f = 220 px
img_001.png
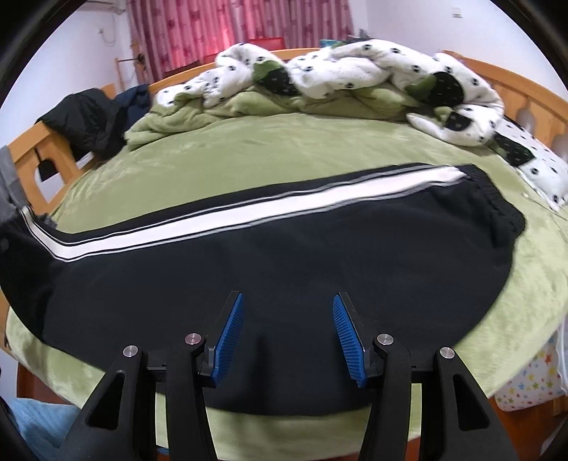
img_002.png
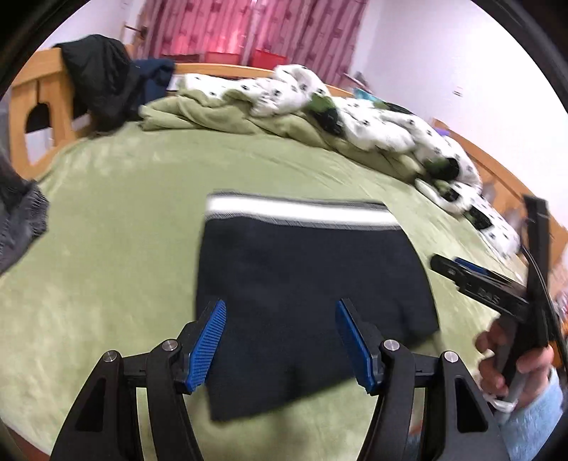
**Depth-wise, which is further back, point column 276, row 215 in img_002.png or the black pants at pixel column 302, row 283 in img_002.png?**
point column 276, row 215 in img_002.png

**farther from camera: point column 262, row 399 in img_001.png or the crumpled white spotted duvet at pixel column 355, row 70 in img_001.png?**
the crumpled white spotted duvet at pixel column 355, row 70 in img_001.png

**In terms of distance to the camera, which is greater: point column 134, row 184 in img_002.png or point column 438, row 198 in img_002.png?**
point column 438, row 198 in img_002.png

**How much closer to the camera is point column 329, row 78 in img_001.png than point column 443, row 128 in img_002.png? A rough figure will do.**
0.59 meters

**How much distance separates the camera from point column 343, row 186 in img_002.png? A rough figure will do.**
about 0.55 meters

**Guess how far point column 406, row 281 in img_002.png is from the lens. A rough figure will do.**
about 0.27 meters

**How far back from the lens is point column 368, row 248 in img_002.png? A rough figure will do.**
about 0.29 meters

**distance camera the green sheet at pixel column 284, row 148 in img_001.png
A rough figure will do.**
about 0.45 meters

